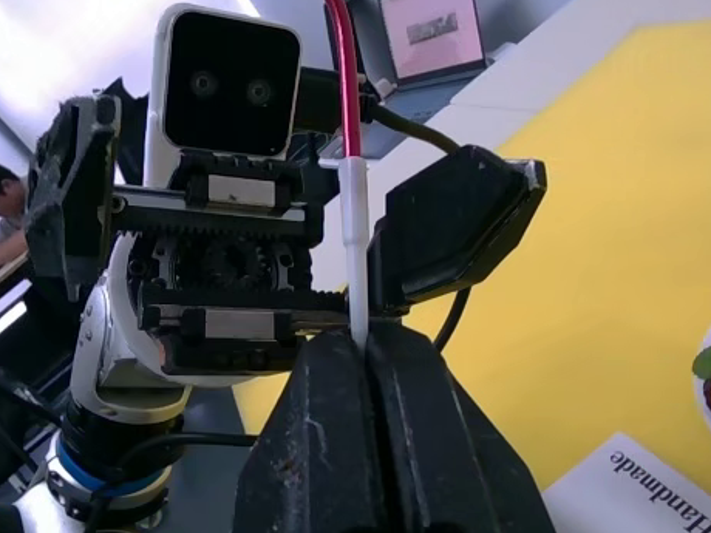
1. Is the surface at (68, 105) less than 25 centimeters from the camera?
Yes.
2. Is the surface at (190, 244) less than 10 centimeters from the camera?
No.
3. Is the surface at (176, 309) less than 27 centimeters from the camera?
Yes.
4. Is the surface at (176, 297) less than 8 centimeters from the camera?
No.
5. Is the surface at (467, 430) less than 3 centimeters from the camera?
No.
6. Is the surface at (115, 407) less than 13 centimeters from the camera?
No.
